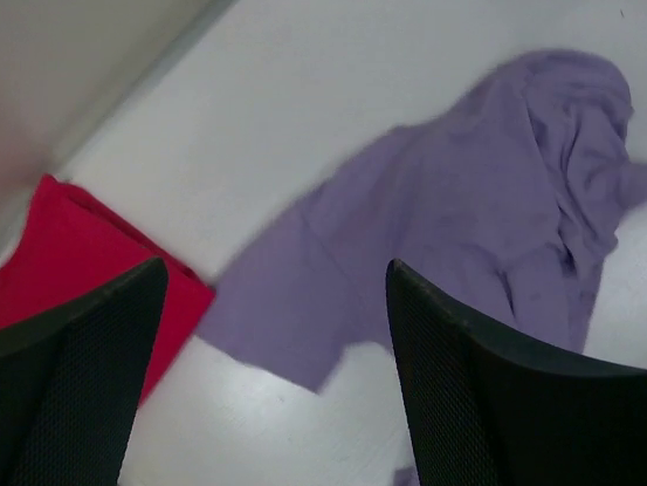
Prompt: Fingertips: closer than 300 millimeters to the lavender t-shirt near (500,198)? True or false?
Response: false

